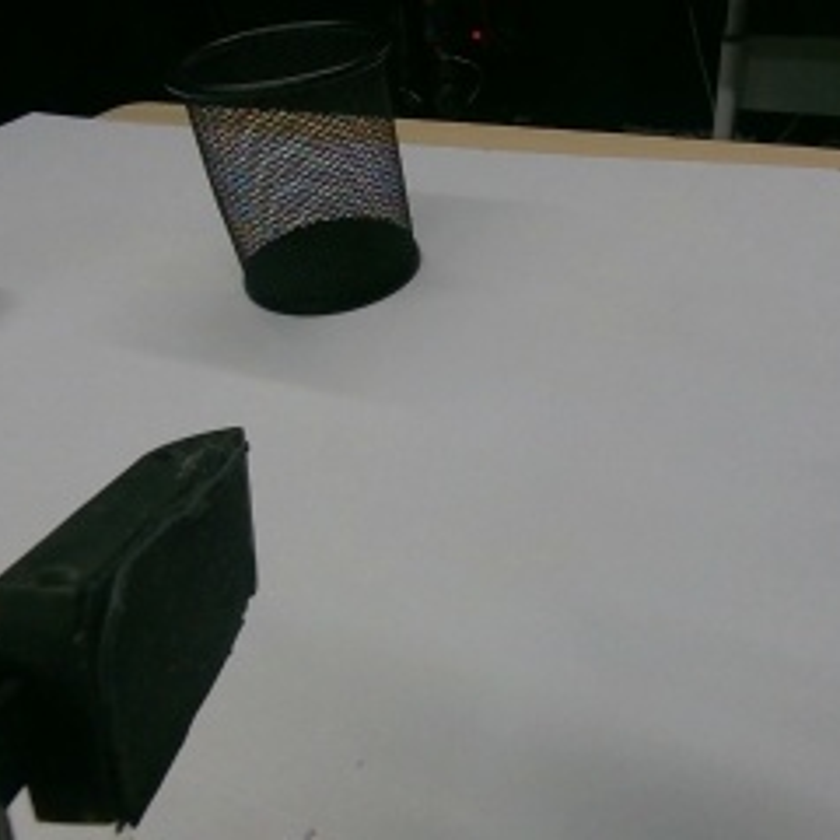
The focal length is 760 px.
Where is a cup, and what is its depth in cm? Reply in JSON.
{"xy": [285, 85], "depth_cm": 26.7}
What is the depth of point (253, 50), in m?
0.320
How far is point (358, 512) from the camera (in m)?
0.238
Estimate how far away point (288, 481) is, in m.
0.251
